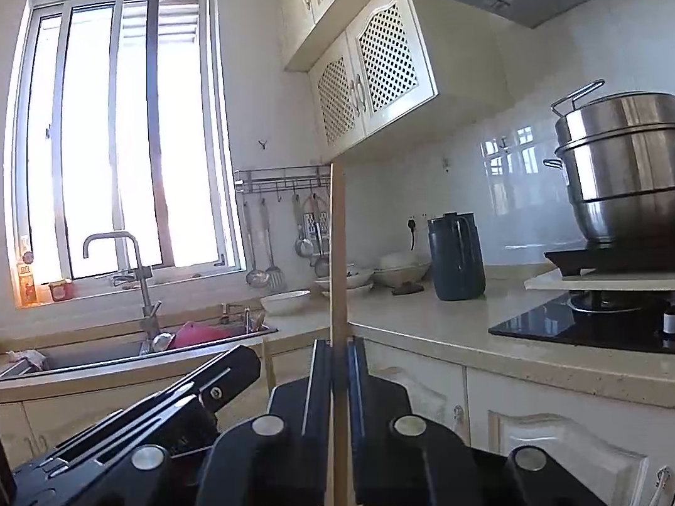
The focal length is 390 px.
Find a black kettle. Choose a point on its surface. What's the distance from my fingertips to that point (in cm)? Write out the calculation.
Where the fingertips would meet: at (340, 358), depth ≈ 12.9 cm
Black kettle: at (456, 259), depth ≈ 98.7 cm
Forward = object depth - fingertip depth = 98.7 - 12.9 = 85.8 cm
Right of the fingertips ≈ 31.4 cm
Down from the fingertips ≈ -1.7 cm
Straight-line distance = √(forward² + right² + down²) = √(85.8² + 31.4² + (-1.7)²) = 91.4 cm
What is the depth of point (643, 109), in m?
0.44
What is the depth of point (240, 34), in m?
1.50
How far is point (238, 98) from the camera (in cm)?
149.2
